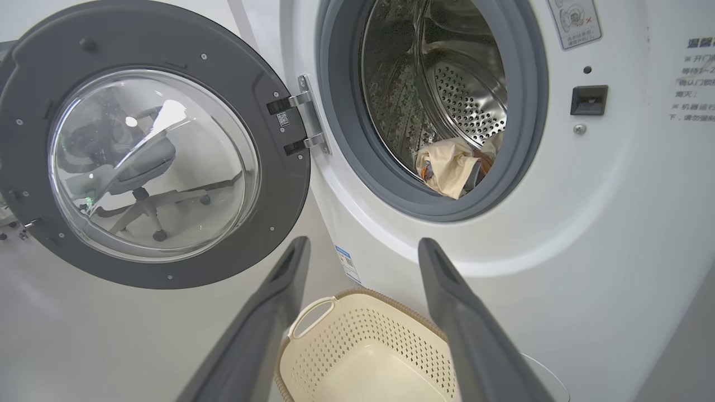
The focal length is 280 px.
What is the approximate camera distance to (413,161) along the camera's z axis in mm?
498

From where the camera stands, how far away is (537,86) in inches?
8.64

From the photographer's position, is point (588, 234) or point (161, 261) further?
point (161, 261)

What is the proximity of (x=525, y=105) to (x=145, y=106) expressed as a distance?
18.05 inches

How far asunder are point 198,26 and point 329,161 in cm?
28.6

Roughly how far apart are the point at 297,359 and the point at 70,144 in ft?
1.566

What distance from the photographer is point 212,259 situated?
0.498 meters

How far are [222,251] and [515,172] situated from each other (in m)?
0.480

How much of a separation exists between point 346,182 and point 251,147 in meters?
0.178

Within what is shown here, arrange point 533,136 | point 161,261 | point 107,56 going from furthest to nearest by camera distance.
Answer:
point 161,261
point 107,56
point 533,136

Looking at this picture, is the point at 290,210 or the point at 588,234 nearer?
the point at 588,234

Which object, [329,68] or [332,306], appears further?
[332,306]

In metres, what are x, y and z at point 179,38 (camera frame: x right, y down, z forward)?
(-0.250, -0.225, 0.372)

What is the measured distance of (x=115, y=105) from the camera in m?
0.357

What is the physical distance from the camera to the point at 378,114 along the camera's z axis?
51.1 centimetres

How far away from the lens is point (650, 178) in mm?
179

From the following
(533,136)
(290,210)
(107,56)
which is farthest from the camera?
(290,210)

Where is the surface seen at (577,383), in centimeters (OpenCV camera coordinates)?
(25.9, 21.7, 31.1)

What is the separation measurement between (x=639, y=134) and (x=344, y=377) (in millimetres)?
576

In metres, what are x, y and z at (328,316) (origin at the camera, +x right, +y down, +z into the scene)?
(-0.059, 0.230, 0.534)

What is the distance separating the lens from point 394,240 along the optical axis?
487 millimetres

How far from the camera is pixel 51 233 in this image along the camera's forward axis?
374 mm

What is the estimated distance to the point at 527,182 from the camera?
0.267 meters
